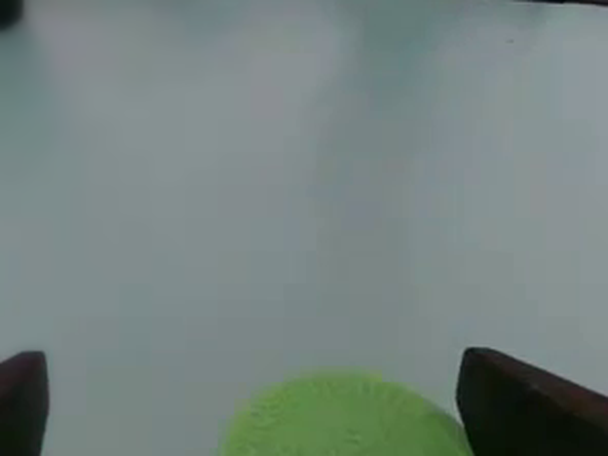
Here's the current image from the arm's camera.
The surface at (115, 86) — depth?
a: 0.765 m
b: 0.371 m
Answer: b
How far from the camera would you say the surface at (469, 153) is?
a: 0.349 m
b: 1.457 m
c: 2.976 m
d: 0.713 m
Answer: a
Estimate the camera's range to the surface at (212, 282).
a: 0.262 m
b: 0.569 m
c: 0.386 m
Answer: a
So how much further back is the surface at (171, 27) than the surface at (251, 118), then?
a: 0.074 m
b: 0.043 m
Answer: a
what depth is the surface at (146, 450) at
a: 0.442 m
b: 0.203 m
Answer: b
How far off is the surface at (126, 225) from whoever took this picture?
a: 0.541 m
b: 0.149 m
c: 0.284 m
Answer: c
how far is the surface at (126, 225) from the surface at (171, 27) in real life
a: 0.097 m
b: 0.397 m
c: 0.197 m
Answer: c
